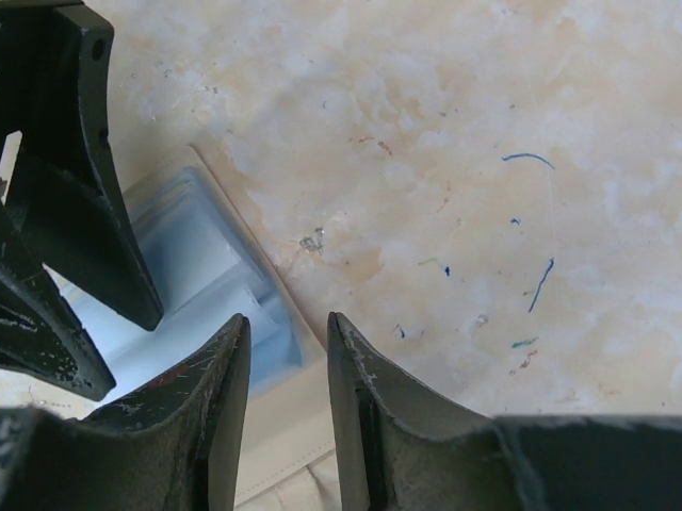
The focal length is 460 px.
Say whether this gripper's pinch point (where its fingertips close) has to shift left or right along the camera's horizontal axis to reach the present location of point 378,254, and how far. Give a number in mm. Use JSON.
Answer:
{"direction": "right", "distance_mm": 34}

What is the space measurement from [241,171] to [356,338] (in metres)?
0.129

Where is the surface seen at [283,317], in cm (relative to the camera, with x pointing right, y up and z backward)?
(-2.7, -2.9, -21.5)

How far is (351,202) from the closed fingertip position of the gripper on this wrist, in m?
0.083

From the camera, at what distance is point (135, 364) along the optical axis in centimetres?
21.9

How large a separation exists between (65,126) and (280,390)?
144 millimetres

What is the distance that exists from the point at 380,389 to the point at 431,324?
0.126 m

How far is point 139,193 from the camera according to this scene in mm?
227

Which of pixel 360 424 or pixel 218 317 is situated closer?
pixel 360 424

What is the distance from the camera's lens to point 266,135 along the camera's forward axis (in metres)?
0.219

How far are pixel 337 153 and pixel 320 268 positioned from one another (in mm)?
54

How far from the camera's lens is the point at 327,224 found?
215mm

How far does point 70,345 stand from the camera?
0.471 feet

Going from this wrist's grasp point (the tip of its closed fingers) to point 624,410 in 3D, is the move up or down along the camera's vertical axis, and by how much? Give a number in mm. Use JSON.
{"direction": "down", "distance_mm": 43}

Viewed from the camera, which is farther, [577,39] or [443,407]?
[577,39]

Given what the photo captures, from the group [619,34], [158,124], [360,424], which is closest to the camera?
[360,424]

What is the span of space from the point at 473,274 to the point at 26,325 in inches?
6.83

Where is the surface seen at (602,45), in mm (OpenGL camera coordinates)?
(108, 88, -201)

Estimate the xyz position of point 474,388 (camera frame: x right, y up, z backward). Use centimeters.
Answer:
(5.8, -5.8, -20.7)

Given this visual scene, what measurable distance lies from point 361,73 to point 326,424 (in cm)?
16.3

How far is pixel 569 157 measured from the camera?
0.665 feet

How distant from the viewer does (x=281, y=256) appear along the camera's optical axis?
0.218 m

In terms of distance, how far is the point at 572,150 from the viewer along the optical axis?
0.664 ft

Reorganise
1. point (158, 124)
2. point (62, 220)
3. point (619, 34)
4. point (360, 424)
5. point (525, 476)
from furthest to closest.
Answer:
point (158, 124) → point (619, 34) → point (62, 220) → point (360, 424) → point (525, 476)

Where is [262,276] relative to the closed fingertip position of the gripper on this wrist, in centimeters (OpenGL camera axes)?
(-2.0, 1.2, -6.8)

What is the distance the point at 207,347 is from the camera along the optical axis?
0.109m

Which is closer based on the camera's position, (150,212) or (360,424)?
(360,424)
